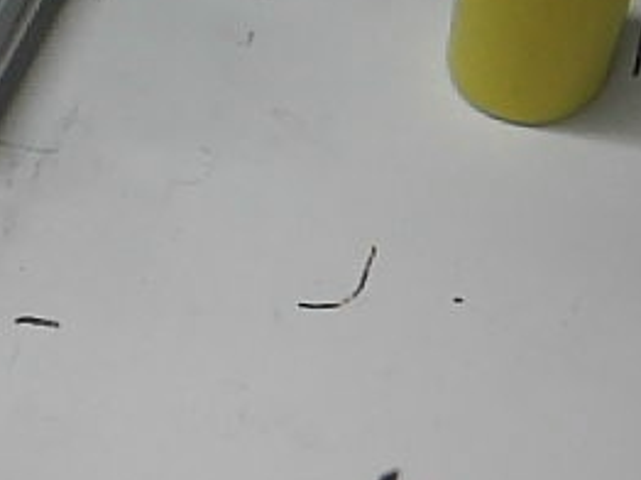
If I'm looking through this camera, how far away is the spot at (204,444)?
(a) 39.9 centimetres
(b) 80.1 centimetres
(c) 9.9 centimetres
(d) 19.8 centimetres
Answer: (a)
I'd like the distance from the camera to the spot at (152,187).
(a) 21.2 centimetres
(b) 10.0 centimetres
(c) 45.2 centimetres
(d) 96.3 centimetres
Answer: (c)
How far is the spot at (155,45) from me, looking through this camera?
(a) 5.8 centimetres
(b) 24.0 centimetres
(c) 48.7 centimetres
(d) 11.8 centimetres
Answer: (c)
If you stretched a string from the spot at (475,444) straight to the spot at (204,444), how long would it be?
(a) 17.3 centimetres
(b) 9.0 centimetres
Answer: (b)
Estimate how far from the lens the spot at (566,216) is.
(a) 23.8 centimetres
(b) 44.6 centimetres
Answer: (b)
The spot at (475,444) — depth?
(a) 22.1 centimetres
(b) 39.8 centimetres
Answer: (b)
